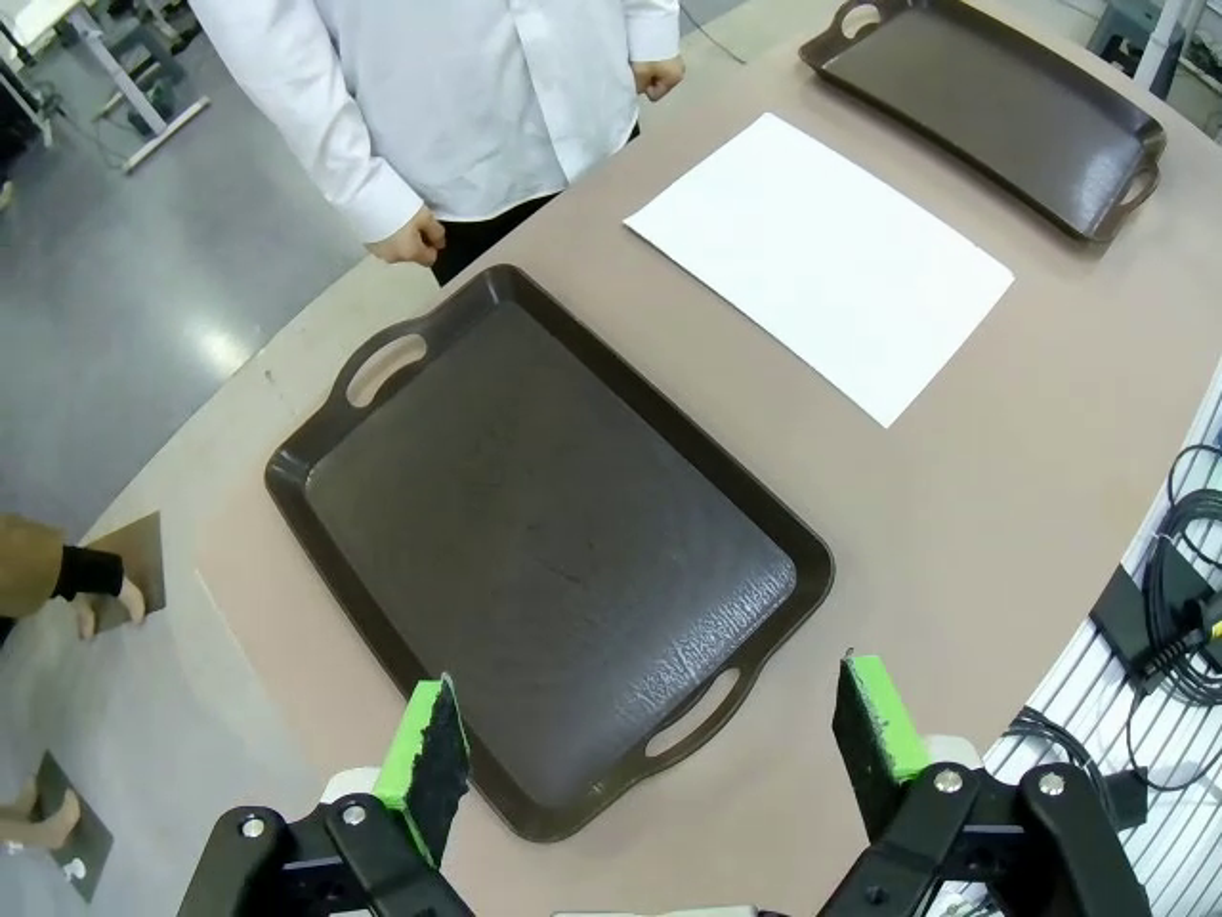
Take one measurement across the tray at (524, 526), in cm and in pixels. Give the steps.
True size ≈ 29.1 cm
Opposite edges: (399, 688), (667, 401)
Size in the image = √((667 − 399)² + (688 − 401)²) = 393 px
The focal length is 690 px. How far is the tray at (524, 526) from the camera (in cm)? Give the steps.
Depth = focal length × true size ÷ size in the image = 690 × 29.1 ÷ 393 = 51.1 cm
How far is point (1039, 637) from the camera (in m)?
0.435
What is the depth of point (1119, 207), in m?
0.533
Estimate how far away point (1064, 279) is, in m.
0.535
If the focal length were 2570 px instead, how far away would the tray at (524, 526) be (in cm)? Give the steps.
Depth = focal length × true size ÷ size in the image = 2570 × 29.1 ÷ 393 = 190.3 cm
